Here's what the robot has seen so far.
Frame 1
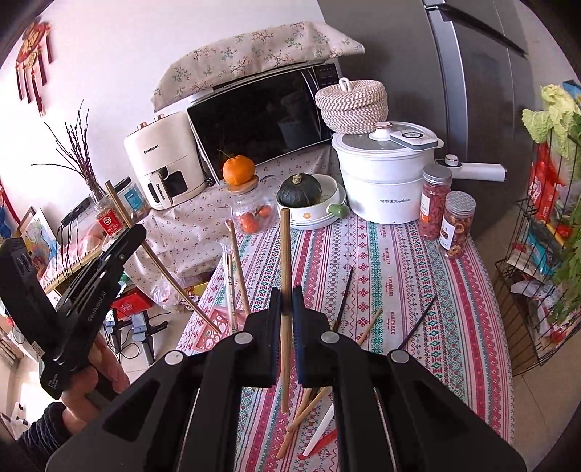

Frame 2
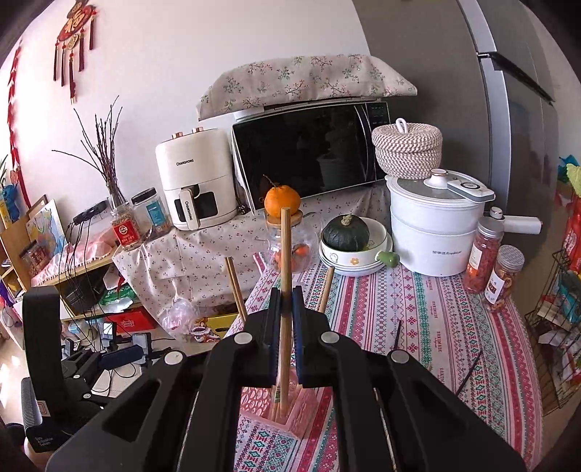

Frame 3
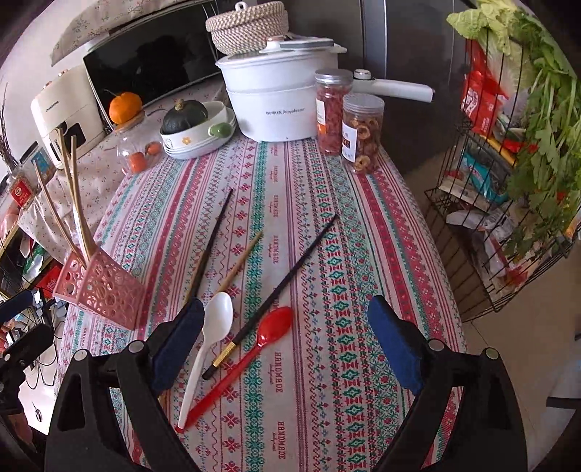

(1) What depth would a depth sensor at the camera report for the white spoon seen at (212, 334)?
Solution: 8.3 in
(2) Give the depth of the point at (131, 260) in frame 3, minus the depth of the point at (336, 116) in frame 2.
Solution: -9.1 in
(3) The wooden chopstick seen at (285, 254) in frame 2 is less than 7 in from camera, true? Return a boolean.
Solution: true
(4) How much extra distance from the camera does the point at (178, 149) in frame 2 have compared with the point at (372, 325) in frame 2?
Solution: 7.4 in
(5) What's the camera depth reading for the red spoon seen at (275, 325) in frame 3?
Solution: 8.2 in
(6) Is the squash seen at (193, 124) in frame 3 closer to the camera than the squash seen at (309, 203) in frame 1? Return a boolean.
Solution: true
